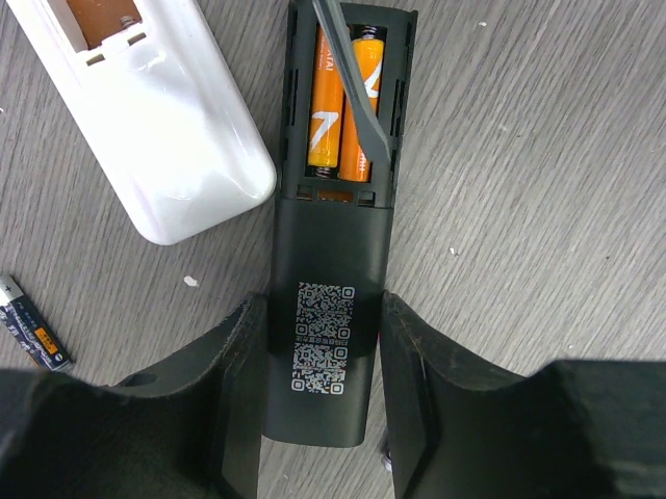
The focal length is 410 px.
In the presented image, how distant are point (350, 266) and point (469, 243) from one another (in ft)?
0.156

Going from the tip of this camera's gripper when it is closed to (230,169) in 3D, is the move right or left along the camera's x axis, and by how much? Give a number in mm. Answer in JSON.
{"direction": "left", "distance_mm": 28}

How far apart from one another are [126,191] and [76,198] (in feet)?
0.109

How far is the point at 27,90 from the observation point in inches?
5.24

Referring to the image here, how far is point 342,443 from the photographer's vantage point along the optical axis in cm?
14.6

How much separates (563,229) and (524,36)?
68 mm

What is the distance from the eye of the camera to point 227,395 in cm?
8.3

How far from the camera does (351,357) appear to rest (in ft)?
0.458

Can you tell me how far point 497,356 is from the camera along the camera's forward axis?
16.0 centimetres

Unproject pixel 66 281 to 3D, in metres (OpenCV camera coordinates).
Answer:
(-0.098, 0.011, 0.148)

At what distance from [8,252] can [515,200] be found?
0.602ft

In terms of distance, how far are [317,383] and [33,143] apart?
0.127m

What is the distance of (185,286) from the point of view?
15.0 cm

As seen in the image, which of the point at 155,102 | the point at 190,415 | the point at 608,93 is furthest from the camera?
the point at 608,93

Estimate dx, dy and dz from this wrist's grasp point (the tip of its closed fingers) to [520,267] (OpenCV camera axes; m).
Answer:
(0.073, -0.012, 0.003)

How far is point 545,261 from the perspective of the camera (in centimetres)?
15.2

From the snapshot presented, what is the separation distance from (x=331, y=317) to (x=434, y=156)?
6.6 centimetres

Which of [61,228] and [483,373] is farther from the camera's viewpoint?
[61,228]

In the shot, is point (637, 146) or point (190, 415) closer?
point (190, 415)

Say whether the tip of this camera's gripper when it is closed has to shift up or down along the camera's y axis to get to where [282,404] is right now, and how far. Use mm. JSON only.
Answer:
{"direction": "down", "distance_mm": 35}

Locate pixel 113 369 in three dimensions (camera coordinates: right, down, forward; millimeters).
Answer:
(-85, 46, 157)

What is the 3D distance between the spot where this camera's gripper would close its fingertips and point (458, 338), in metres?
0.054

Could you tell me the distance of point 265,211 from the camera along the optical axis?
0.476ft

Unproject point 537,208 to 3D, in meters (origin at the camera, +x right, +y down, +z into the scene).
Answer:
(0.074, -0.016, 0.147)

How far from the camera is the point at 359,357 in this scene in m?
0.140

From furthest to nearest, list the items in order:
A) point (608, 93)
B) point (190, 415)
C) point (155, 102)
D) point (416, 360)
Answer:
1. point (608, 93)
2. point (155, 102)
3. point (416, 360)
4. point (190, 415)

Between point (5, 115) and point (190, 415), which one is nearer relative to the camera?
point (190, 415)
